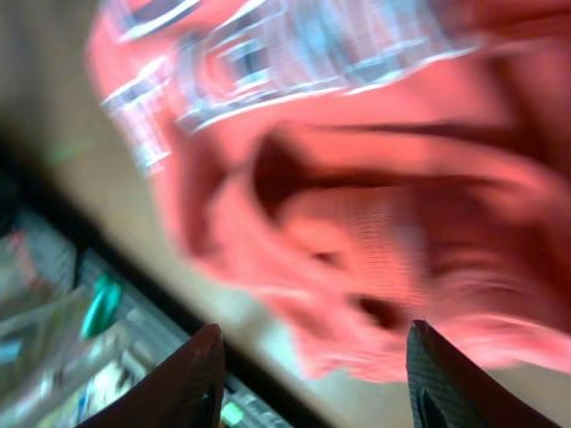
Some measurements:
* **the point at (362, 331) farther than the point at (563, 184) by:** 0.027 m
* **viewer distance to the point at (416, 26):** 0.105 m
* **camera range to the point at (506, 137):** 0.116 m
